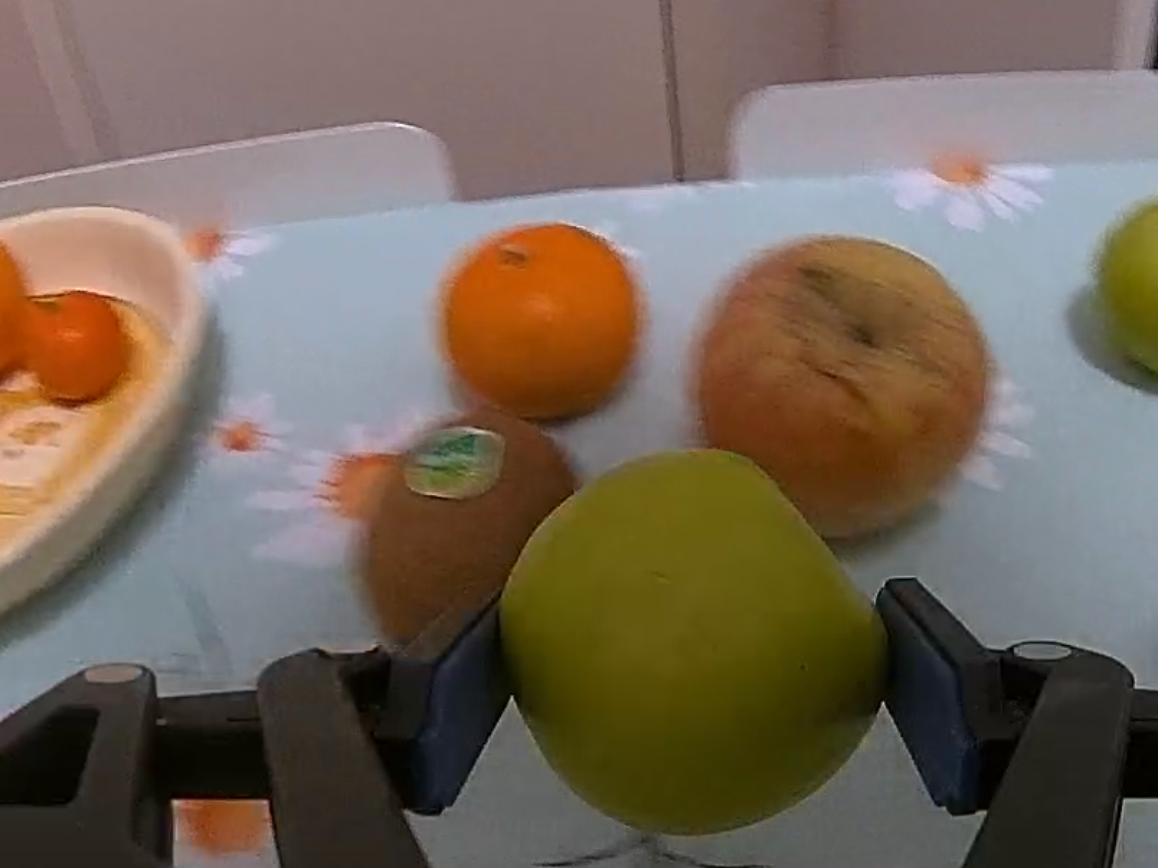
Prompt: How long would a straight line from the smooth yellow-green pear-shaped fruit at column 697, row 662 to the large round orange at column 537, row 311 be? I need it in centimetres.
Response: 17.8 centimeters

Prompt: Determine the physical width of the smooth yellow-green pear-shaped fruit at column 697, row 662. I need it in centimetres.
Response: 4.3 centimeters

Prompt: Find the depth of the large round orange at column 537, row 311. I need it in centimetres.
Response: 28.5 centimeters

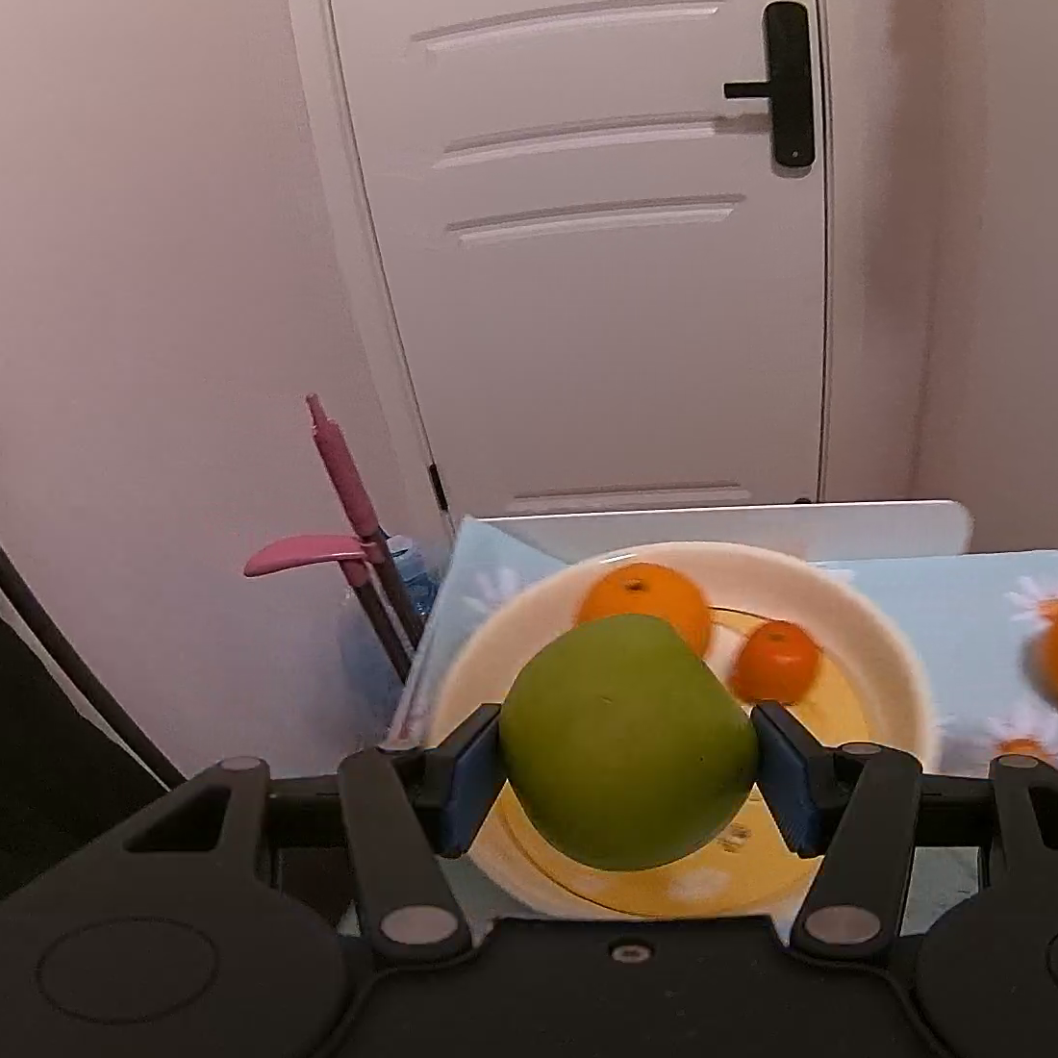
Prompt: How long would a straight line from the large orange at column 637, row 587 to the smooth yellow-green pear-shaped fruit at column 631, row 756 be? I need it in centimetres.
Response: 18.6 centimeters

Prompt: Find the depth of the plate. I need it in centimetres.
Response: 29.9 centimeters

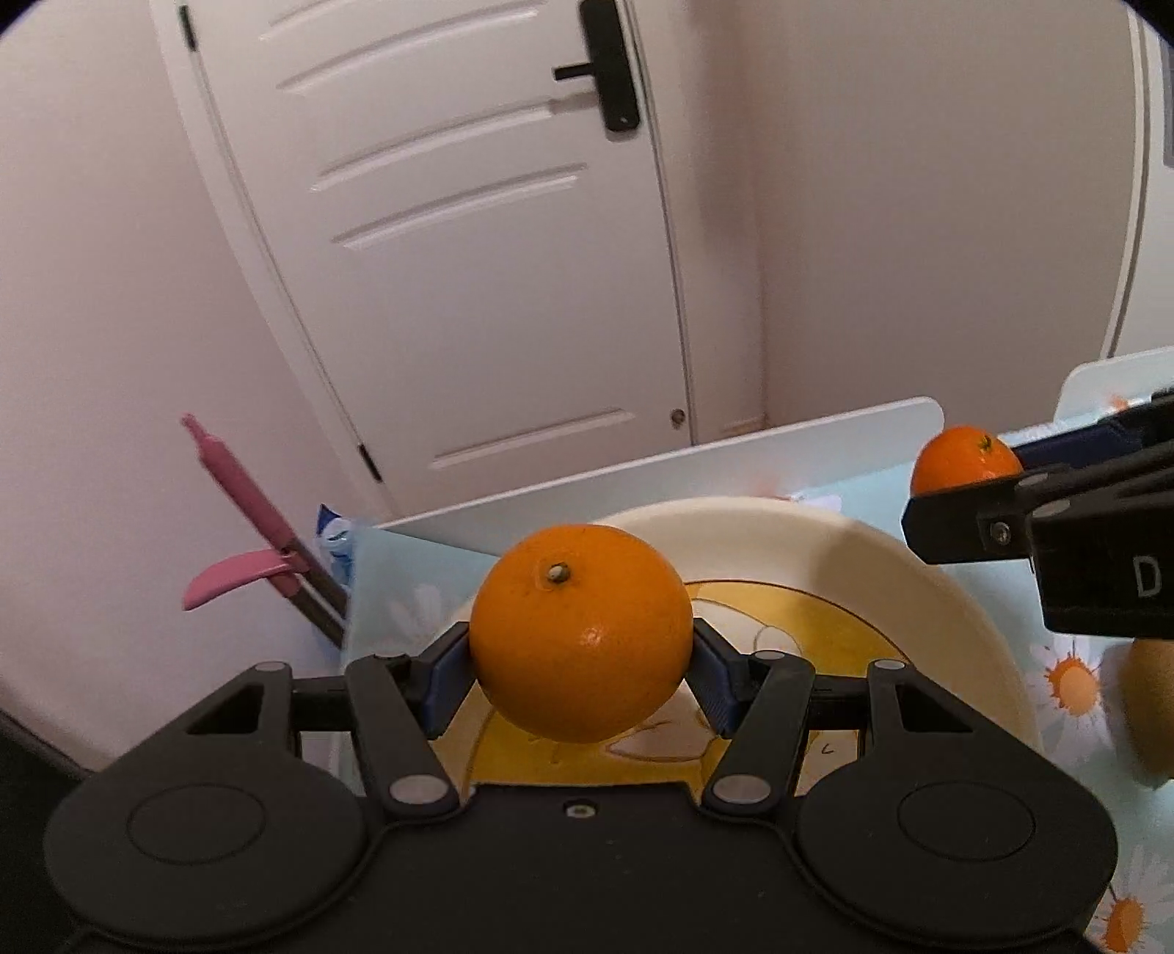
Prompt: Find the depth of the large round orange at column 580, row 624. I need it in centimetres.
Response: 12.1 centimeters

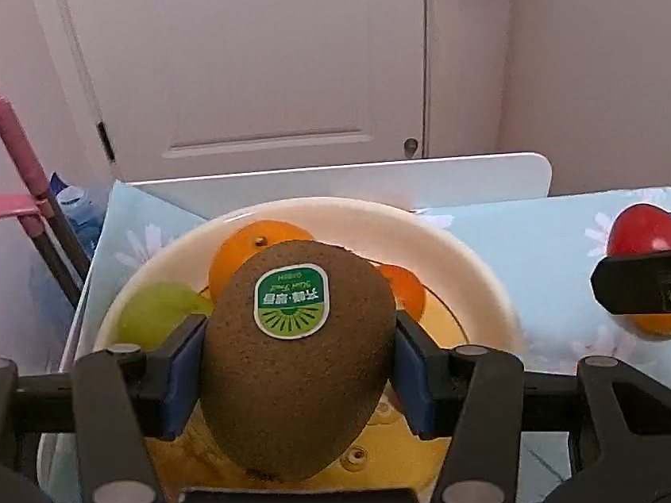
Prompt: Find the depth of the kiwi. I need it in centimetres.
Response: 12.5 centimeters

